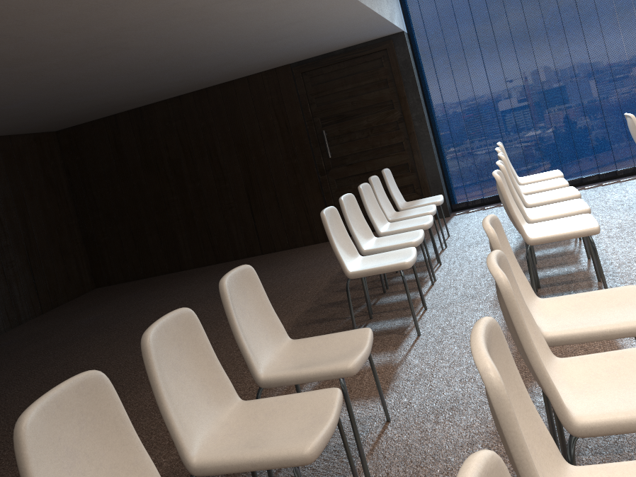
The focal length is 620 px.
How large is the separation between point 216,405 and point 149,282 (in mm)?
6852

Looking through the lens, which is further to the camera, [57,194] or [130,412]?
[57,194]

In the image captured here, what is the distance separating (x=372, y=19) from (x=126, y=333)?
3.99 m

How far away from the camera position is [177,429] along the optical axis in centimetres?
213

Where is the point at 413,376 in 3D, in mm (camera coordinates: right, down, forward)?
(524, 741, 3520)

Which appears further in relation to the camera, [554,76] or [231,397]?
[554,76]

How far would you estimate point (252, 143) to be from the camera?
8.50m

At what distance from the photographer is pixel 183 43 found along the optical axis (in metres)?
5.18

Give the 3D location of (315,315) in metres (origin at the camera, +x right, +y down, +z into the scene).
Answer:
(-0.02, 0.61, 5.17)

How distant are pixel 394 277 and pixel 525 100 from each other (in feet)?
11.2

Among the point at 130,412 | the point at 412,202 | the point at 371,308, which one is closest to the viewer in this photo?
the point at 130,412

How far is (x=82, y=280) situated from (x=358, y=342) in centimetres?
756

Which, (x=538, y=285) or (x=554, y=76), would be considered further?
(x=554, y=76)

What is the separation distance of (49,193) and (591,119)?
745 centimetres

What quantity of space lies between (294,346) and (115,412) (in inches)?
46.5

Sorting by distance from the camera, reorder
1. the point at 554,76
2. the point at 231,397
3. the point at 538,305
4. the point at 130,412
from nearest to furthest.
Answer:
the point at 231,397
the point at 538,305
the point at 130,412
the point at 554,76

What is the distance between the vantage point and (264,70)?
8.17 m

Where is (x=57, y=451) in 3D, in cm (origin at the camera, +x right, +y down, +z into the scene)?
(-68, 55, 175)

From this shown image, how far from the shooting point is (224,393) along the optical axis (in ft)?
8.11

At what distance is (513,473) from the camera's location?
245 centimetres

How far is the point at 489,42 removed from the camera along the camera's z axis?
756cm

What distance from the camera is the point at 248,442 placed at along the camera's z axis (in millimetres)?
2196

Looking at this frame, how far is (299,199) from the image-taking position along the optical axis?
8.49 meters
